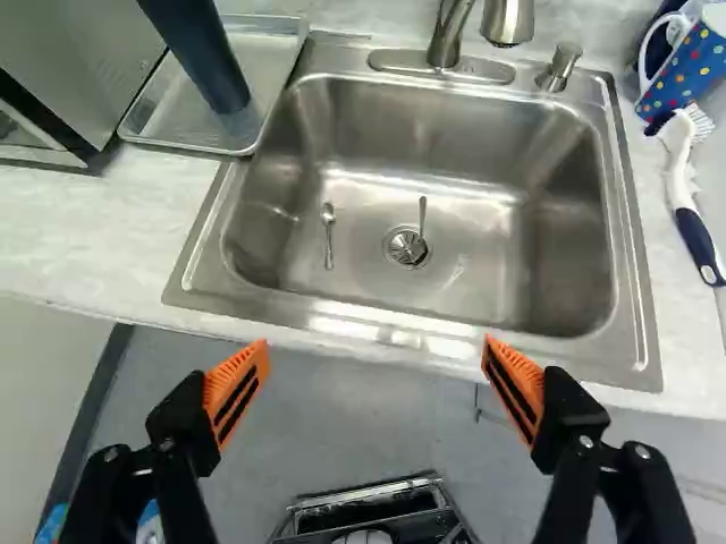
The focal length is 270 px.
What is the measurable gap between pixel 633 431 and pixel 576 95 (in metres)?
1.258

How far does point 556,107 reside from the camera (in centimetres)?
44.7

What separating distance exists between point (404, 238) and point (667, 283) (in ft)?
1.371

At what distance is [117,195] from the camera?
42.8 centimetres

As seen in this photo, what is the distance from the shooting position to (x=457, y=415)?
1.083 meters

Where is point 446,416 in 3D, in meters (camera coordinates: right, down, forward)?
(0.293, 0.535, 1.081)

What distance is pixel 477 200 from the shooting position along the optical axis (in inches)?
23.66

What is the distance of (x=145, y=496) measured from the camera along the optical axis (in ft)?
0.352

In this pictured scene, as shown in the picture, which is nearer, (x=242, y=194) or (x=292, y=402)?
(x=242, y=194)

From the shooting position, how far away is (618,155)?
1.364 feet

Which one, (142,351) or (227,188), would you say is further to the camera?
(142,351)

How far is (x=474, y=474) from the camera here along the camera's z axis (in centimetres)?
101.6

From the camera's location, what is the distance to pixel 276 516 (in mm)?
974

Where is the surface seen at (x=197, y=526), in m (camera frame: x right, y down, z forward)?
(-0.052, 0.073, 0.079)

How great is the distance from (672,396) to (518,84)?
50.4 centimetres

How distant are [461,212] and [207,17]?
51.6 centimetres

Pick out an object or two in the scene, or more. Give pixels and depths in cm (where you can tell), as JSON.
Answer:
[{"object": "shallow tray", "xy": [169, 107], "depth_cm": 43.6}, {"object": "small spoon", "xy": [329, 231], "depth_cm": 60.2}, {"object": "drain", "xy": [406, 244], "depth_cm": 59.6}, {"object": "sink", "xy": [488, 248], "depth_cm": 58.3}, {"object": "counter", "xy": [81, 248], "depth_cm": 40.5}, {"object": "dotted mug", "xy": [695, 70]}]
